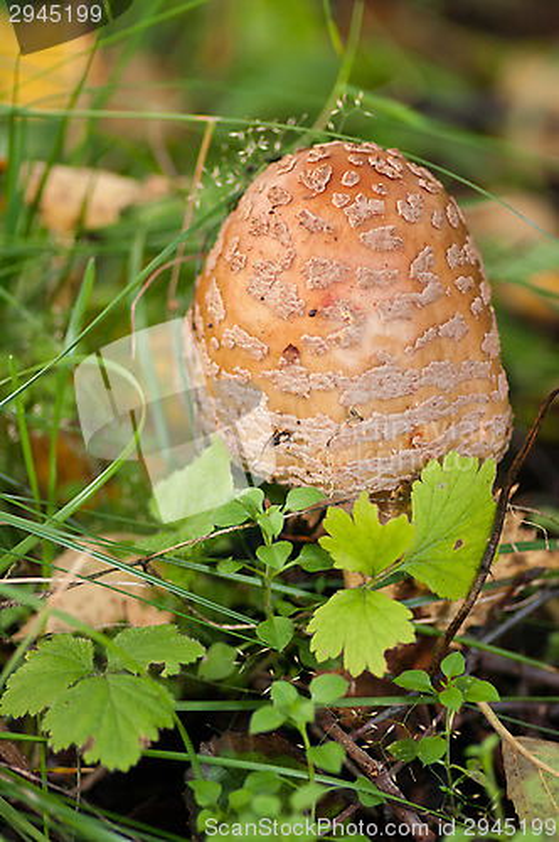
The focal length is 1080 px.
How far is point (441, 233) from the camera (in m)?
0.21
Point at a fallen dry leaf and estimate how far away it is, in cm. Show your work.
Pixel: (96, 595)
Edges: (49, 596), (155, 595)
Apparent span = √((155 - 49)² + (596 - 595)²) = 106 px
True span ≈ 2.3 cm
Distance = focal length × true span / apparent span = 1080 × 2.3 / 106 = 23.4 cm
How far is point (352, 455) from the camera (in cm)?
20.9
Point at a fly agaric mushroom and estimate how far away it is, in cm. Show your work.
Pixel: (347, 324)
Edges: (307, 149), (388, 489)
Apparent span = √((388 - 307)² + (489 - 149)²) = 350 px
True span ≈ 6.8 cm
Distance = focal length × true span / apparent span = 1080 × 6.8 / 350 = 21.0 cm
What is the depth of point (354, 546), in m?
0.19
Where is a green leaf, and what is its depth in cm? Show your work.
Pixel: (450, 524)
Edges: (438, 595), (463, 457)
Apparent span = √((463 - 438)² + (595 - 457)²) = 140 px
True span ≈ 2.5 cm
Distance = focal length × true span / apparent span = 1080 × 2.5 / 140 = 19.3 cm
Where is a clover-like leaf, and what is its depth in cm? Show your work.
Pixel: (359, 628)
Edges: (312, 634), (411, 623)
Apparent span = √((411 - 312)² + (634 - 623)²) = 100 px
True span ≈ 1.7 cm
Distance = focal length × true span / apparent span = 1080 × 1.7 / 100 = 18.4 cm
